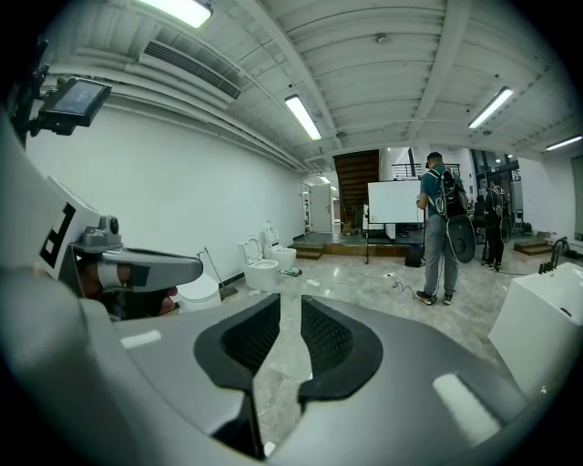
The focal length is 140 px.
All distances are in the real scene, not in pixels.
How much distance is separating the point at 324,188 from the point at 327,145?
7.129 feet

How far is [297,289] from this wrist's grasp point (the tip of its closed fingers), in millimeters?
1975

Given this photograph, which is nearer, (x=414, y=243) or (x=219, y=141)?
(x=219, y=141)

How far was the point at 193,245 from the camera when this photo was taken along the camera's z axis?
5.266ft

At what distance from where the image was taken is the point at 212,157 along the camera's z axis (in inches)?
71.39

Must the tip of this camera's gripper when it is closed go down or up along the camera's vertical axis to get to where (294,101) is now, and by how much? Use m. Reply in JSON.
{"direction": "up", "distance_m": 1.575}

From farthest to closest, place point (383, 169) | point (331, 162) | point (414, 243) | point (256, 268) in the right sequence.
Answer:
point (331, 162)
point (383, 169)
point (414, 243)
point (256, 268)

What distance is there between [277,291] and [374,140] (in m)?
3.83

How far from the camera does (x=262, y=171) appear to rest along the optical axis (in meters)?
2.92

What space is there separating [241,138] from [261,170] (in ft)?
2.69

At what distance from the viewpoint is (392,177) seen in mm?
2815

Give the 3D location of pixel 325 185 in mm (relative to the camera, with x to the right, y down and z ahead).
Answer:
(1255, -1664, 5173)

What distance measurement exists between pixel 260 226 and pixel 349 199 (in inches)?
143.18

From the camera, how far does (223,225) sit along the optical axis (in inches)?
80.95

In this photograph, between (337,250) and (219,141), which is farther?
(337,250)

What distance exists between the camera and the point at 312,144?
119.88 inches

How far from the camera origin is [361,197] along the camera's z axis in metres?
4.66

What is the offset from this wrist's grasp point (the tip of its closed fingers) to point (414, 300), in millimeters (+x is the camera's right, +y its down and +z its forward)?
(1452, 829, 1106)

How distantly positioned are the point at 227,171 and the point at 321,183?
4.31 meters

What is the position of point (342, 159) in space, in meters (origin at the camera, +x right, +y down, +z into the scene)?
(1.420, -1.957, 3.595)

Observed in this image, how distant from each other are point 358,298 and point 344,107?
9.511 feet

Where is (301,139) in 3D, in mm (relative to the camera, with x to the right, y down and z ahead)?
(171, -2031, 2849)

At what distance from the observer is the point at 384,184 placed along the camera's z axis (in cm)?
246.4

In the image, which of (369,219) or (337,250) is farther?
(337,250)

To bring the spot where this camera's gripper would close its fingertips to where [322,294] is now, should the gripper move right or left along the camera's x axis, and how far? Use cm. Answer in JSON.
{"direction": "right", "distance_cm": 39.9}

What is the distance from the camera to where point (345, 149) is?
118.07 inches

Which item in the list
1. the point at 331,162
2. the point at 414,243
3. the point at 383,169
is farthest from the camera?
the point at 331,162
